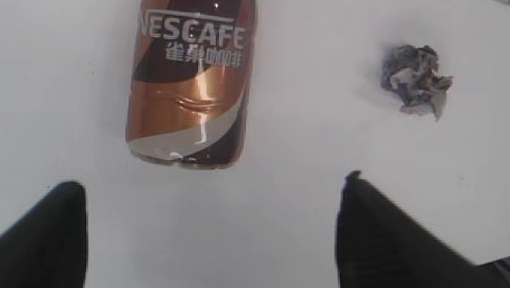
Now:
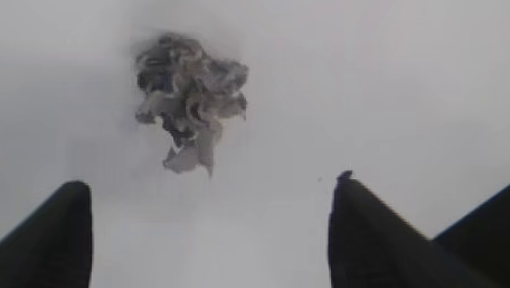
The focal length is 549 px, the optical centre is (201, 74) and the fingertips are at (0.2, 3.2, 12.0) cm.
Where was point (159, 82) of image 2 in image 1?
[410, 64]
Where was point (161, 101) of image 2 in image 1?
[408, 75]
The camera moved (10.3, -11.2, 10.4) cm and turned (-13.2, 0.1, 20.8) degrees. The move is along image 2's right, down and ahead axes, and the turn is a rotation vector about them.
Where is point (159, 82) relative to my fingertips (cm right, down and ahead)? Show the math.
In image 1: (410, 64)
Lens distortion: small
With the camera's turn undone = (410, 64) rotated by (13.2, -0.1, -20.8) degrees = (377, -141)
Parallax in y = -141 - 82 = -223 px
Pixels from centre = -141 - 74 = -215 px
Depth = (focal length * move down - pixels from centre * move ahead) / parallax = (549 * (-11.2) - (-215) * 10.4) / (-223) = (-6148.8 - (-2236)) / (-223) = -3912.8 / (-223) = 17.5 cm
Right of the camera = (x - centre x) * depth / focal length = (159 - 201) * 17.5 / 549 = -1.3 cm
Down from the camera = (y - centre y) * depth / focal length = (82 - 74) * 17.5 / 549 = 0.3 cm
Offset = (right, down, depth) - fingertips = (-1.3, 0.3, 17.5) - (0.2, 3.2, 12.0) = (-1.5, -2.9, 5.5) cm
Between the fingers? no
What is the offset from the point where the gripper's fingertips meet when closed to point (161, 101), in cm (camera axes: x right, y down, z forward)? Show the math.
In image 1: (408, 75)
Lens distortion: small
With the camera's turn undone = (408, 75) rotated by (13.2, -0.1, -20.8) degrees = (379, -129)
Parallax in y = -129 - 101 = -230 px
Pixels from centre = -129 - 74 = -203 px
Depth = (focal length * move down - pixels from centre * move ahead) / parallax = (549 * (-11.2) - (-203) * 10.4) / (-230) = (-6148.8 - (-2111.2)) / (-230) = -4037.6 / (-230) = 17.6 cm
Right of the camera = (x - centre x) * depth / focal length = (161 - 201) * 17.6 / 549 = -1.3 cm
Down from the camera = (y - centre y) * depth / focal length = (101 - 74) * 17.6 / 549 = 0.9 cm
Offset = (right, down, depth) - fingertips = (-1.3, 0.9, 17.6) - (0.2, 3.2, 12.0) = (-1.5, -2.3, 5.6) cm
Between the fingers? no
